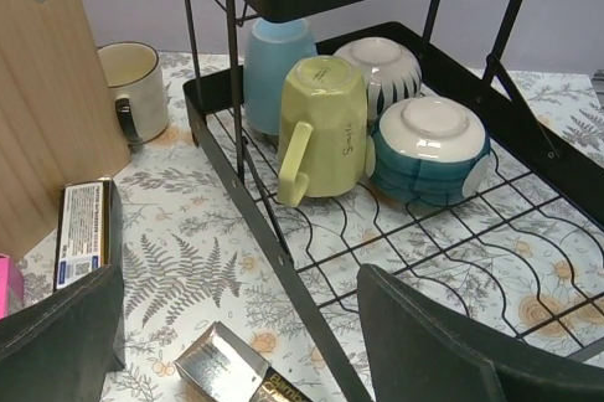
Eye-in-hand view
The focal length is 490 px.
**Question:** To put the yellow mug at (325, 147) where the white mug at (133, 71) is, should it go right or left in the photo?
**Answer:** Left

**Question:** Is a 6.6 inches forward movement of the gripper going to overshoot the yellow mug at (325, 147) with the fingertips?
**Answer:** No

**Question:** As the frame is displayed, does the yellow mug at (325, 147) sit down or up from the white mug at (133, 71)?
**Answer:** Down

